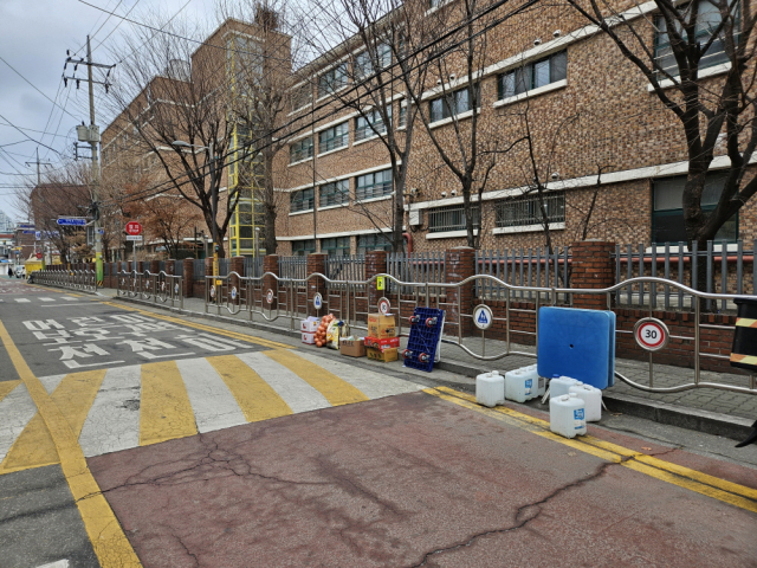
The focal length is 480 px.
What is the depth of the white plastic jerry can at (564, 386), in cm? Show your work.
Endpoints: (548, 389), (577, 380)
Real span ≈ 36.1 cm
Span in the image = √((577 − 548)² + (389 − 380)²) = 30 px
Depth = focal length × real span / span in the image = 480 × 36.1 / 30 = 577.6 cm
